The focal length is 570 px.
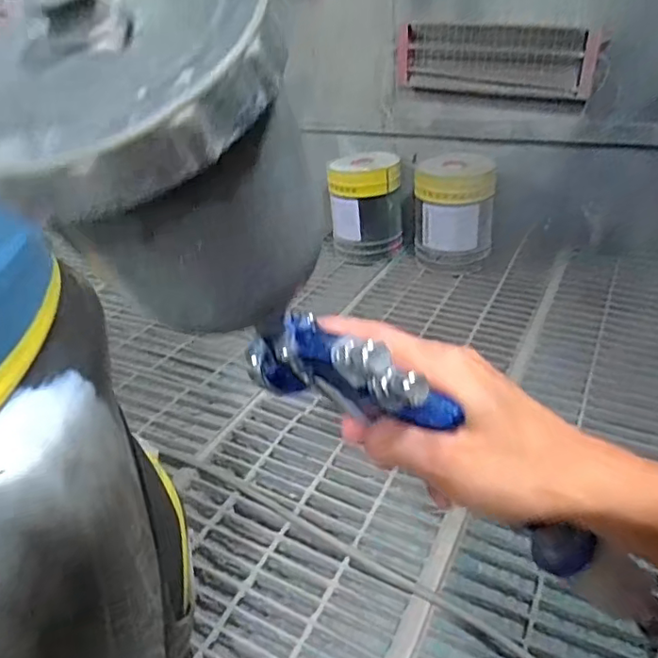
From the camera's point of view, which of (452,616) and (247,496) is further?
(247,496)

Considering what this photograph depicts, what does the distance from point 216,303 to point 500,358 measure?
54.56 inches

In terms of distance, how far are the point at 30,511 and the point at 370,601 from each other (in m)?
0.751

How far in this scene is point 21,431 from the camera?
16.62 inches

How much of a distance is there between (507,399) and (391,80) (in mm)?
1857

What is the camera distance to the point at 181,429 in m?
1.367

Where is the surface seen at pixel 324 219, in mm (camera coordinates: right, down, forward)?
(-16, -425, 2216)

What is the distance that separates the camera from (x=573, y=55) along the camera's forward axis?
1.560 meters

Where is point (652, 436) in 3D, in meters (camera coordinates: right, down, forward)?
(0.718, 0.239, 1.270)

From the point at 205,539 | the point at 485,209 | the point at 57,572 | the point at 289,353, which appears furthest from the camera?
the point at 485,209

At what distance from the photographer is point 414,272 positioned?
6.144 ft

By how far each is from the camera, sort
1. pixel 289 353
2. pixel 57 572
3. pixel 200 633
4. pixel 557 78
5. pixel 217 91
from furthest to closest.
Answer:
pixel 557 78 > pixel 200 633 > pixel 57 572 > pixel 289 353 > pixel 217 91

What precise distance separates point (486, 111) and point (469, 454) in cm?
175.3

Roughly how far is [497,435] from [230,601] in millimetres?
895

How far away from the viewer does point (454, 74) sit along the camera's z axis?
1765 millimetres

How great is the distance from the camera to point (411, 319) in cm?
159.1

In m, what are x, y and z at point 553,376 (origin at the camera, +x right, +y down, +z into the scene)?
(0.562, 0.119, 1.432)

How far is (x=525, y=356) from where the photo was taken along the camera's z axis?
4.913ft

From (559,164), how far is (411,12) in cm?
65.3

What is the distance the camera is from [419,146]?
1.918m

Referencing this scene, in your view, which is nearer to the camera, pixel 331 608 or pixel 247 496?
pixel 331 608

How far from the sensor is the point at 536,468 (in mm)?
254
